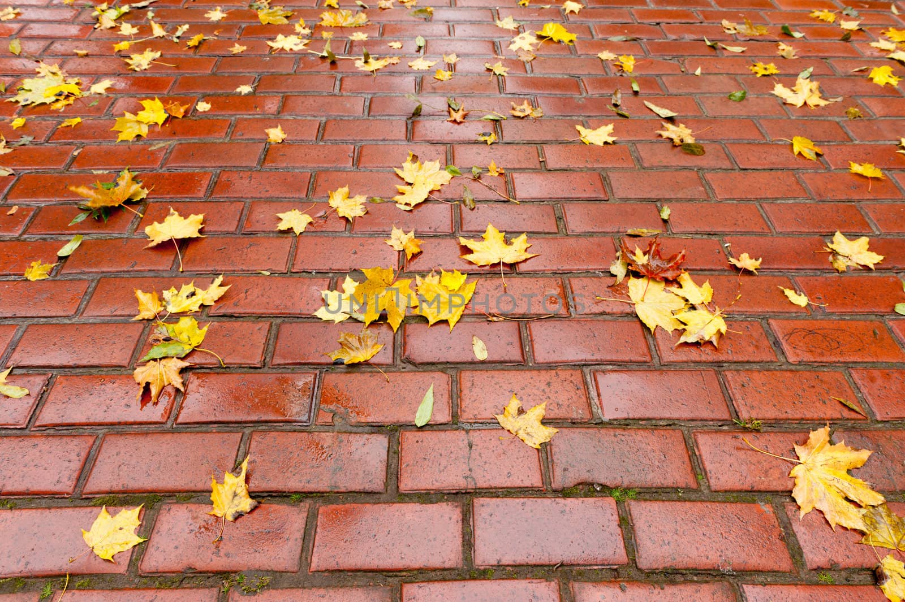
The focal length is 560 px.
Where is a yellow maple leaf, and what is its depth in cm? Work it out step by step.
Location: (832, 481)
Edges: (808, 436), (861, 529)
Apparent size = √((861 − 808)² + (529 − 436)²) = 107 px
True size ≈ 14.5 cm
Depth = focal length × true size ÷ apparent size = 560 × 14.5 ÷ 107 = 75.9 cm
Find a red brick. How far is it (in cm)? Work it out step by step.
Location: (235, 544)
Edges: (147, 544), (302, 535)
Apparent size = √((302 − 147)² + (544 − 535)²) = 155 px
True size ≈ 19.6 cm
Depth = focal length × true size ÷ apparent size = 560 × 19.6 ÷ 155 = 70.8 cm
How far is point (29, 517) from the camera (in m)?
0.73
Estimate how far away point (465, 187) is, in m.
1.07
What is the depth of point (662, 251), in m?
0.98
